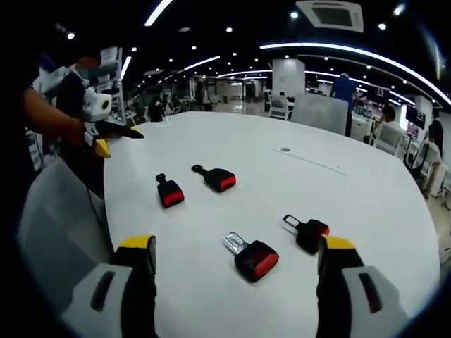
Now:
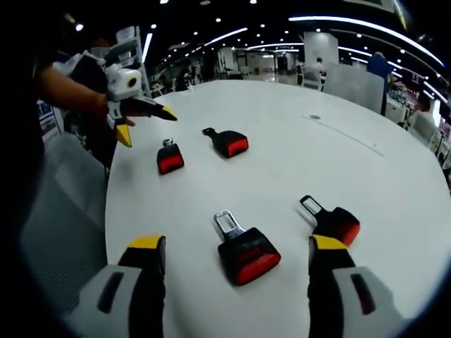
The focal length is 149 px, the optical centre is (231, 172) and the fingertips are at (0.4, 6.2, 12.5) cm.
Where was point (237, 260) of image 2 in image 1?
[252, 261]
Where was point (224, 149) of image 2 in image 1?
[216, 185]
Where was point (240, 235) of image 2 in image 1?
[248, 246]
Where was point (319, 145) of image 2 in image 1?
[291, 175]
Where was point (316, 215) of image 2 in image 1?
[296, 226]
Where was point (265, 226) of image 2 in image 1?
[262, 238]
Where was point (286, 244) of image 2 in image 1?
[279, 249]
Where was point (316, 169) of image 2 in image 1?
[291, 194]
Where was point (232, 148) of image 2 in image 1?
[224, 184]
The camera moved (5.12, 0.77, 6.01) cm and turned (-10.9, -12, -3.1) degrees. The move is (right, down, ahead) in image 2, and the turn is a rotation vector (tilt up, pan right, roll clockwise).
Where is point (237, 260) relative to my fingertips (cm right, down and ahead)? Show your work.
Match in image 1: (252, 261)
Lens distortion: noticeable, but triangulation still works here
Corrected for the turn = (252, 261) rotated by (10.9, 12, 3.1) degrees = (278, 231)
Parallax in x = 278 − 237 = 41 px
Pixels from centre = 278 − 231 = 47 px
Depth = (focal length × move right − pixels from centre × move ahead) ÷ parallax = (149 × 5.12 − 47 × 6.01) ÷ 41 = (762.88 − 282.47) ÷ 41 = 480.41 ÷ 41 = 11.7 cm
Right of the camera ≈ 0.6 cm
Down from the camera ≈ 7.9 cm
From the fingertips = (right, down, depth) − fingertips = (0.6, 7.9, 11.7) − (0.4, 6.2, 12.5) = (0.2, 1.7, -0.8) cm
If I closed now, would that point be between the fingertips? maybe
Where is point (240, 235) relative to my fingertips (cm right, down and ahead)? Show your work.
Match in image 1: (248, 246)
Lens distortion: small
Corrected for the turn = (248, 246) rotated by (10.9, 12, 3.1) degrees = (275, 217)
Parallax in x = 275 − 240 = 35 px
Pixels from centre = 275 − 231 = 44 px
Depth = (focal length × move right − pixels from centre × move ahead) ÷ parallax = (149 × 5.12 − 44 × 6.01) ÷ 35 = (762.88 − 264.44) ÷ 35 = 498.44 ÷ 35 = 14.2 cm
Right of the camera ≈ 1.0 cm
Down from the camera ≈ 6.5 cm
From the fingertips = (right, down, depth) − fingertips = (1.0, 6.5, 14.2) − (0.4, 6.2, 12.5) = (0.6, 0.3, 1.7) cm
If I closed now, would that point be between the fingertips? no
